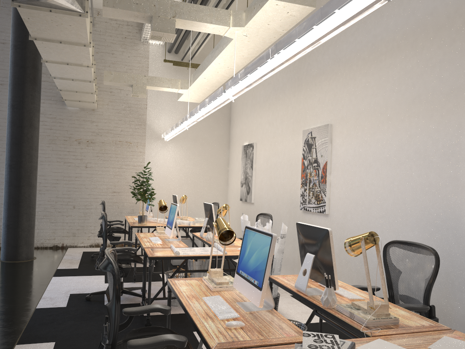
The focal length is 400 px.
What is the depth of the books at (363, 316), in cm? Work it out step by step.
Edge pixels: (335, 307), (398, 324)
True size ≈ 38.7 cm
Size in pixels = √((398 − 335)² + (324 − 307)²) = 65 px
Depth = focal length × true size ÷ size in pixels = 400 × 38.7 ÷ 65 = 238.2 cm
